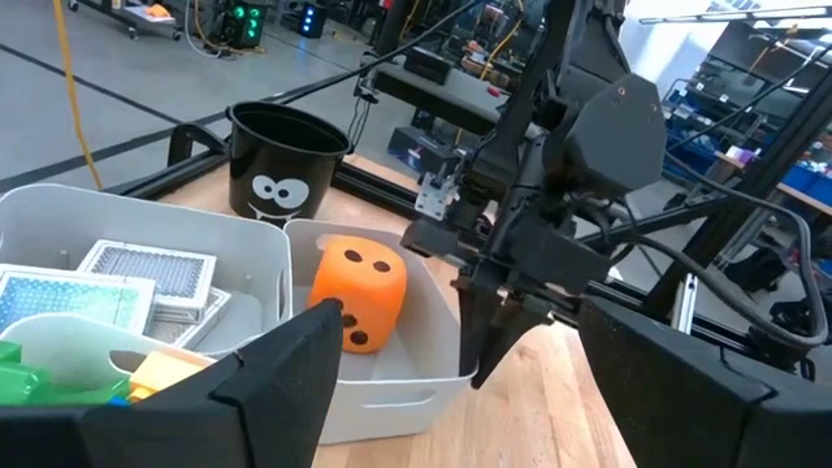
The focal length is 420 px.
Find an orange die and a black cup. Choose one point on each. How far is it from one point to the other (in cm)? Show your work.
Orange die: pixel (362, 271), depth: about 37.4 cm
Black cup: pixel (267, 147), depth: about 46.0 cm
Offset in the image plane: about 17.3 cm
Depth offset = 46.0 - 37.4 = 8.6 cm
Straight-line distance = sqrt(offset in the image plane^2 + depth offset^2) = sqrt(17.3^2 + 8.6^2) = 19.3 cm
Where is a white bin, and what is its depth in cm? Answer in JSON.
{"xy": [399, 384], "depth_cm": 28.8}
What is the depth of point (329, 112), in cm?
342.1
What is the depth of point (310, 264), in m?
0.422
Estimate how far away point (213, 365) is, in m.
0.070
